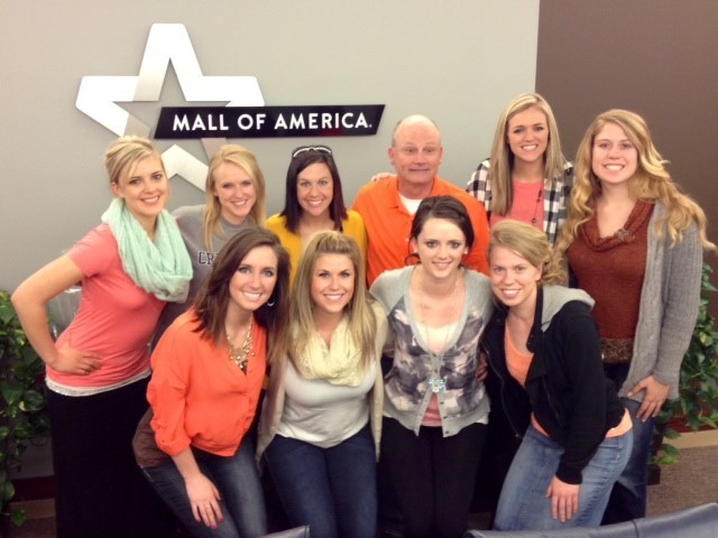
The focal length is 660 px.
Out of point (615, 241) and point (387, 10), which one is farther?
point (387, 10)

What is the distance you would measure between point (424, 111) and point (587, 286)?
121 centimetres

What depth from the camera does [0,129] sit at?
2727 mm

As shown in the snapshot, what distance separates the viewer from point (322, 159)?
249 centimetres

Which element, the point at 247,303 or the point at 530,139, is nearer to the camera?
the point at 247,303

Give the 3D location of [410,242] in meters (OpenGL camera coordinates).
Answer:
(0.19, 0.10, -2.41)

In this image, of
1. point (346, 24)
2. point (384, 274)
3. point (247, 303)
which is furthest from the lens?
point (346, 24)

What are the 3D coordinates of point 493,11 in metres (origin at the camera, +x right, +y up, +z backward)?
(0.62, 1.19, -3.06)

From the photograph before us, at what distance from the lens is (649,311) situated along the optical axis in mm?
2254

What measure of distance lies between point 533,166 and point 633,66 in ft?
3.71

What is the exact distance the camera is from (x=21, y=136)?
108 inches

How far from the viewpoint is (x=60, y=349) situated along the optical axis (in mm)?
2178

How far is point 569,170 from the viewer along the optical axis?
264 cm

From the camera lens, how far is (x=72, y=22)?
2.70 m

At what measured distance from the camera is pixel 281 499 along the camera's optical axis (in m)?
2.28

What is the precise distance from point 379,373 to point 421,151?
88 cm

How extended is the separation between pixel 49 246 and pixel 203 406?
1288 millimetres

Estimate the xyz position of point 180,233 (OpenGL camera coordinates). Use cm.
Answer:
(-62, 12, -232)

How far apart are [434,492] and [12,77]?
2313mm

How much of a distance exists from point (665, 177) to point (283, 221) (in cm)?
139

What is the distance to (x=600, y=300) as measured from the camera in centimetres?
231

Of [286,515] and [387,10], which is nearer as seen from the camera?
[286,515]

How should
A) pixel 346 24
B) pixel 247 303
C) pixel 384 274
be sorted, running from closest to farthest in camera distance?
pixel 247 303, pixel 384 274, pixel 346 24
